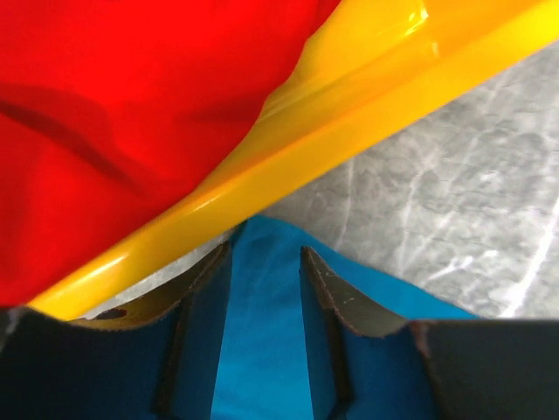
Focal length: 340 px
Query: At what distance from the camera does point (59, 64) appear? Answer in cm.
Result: It's 11.1 centimeters away.
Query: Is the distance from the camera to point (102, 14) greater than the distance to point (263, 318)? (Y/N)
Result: N
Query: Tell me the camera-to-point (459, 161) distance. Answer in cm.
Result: Depth: 16.9 centimeters.
